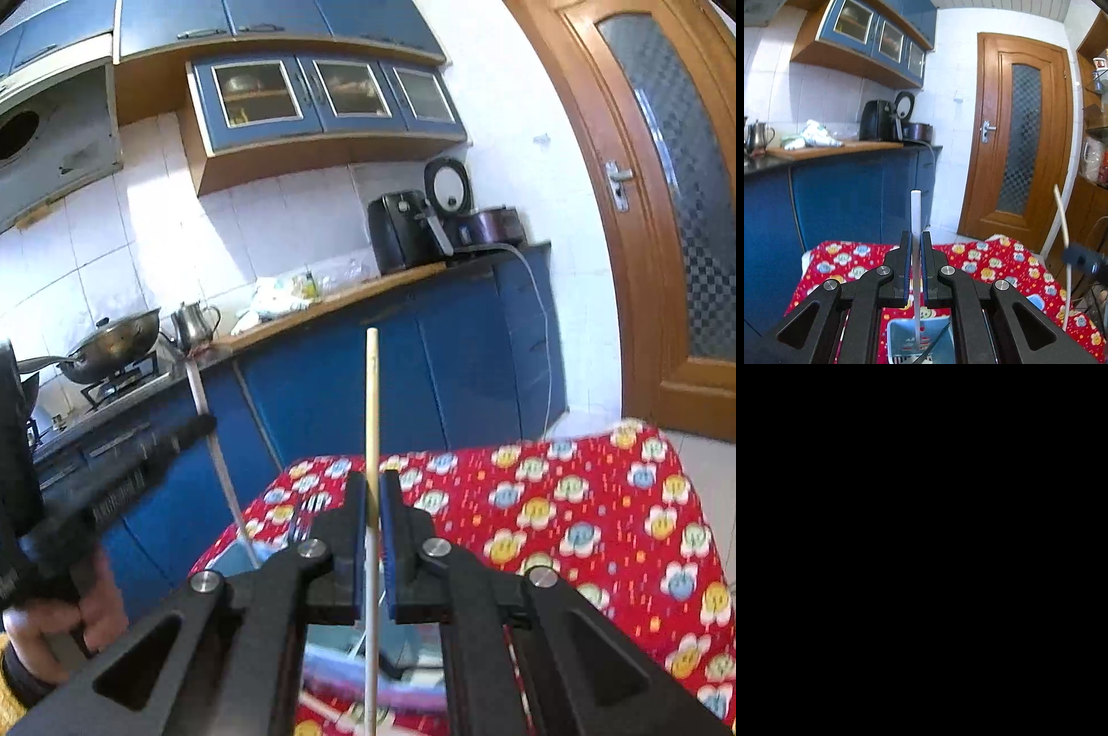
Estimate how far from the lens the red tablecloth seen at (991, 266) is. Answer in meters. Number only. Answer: 0.360
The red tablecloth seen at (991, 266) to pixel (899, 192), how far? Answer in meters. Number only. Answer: 0.747
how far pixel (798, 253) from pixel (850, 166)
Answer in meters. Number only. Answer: 0.385
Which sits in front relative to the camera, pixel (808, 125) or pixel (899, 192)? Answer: pixel (808, 125)
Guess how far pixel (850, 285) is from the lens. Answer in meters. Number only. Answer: 0.062
